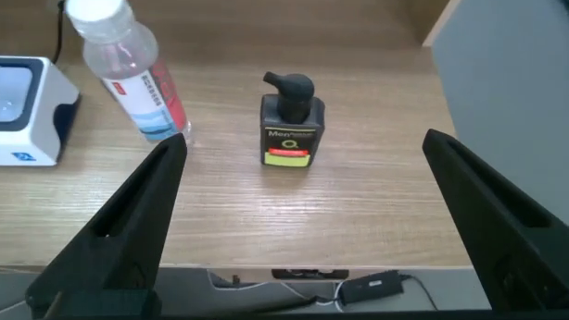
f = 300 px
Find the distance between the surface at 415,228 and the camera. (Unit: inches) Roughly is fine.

approx. 14 in

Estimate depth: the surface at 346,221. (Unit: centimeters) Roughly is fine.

approx. 36 cm

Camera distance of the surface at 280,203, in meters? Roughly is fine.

approx. 0.36 m

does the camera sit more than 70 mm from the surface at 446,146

yes

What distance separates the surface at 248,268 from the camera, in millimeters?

approx. 333 mm

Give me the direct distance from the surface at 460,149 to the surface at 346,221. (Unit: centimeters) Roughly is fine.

approx. 27 cm

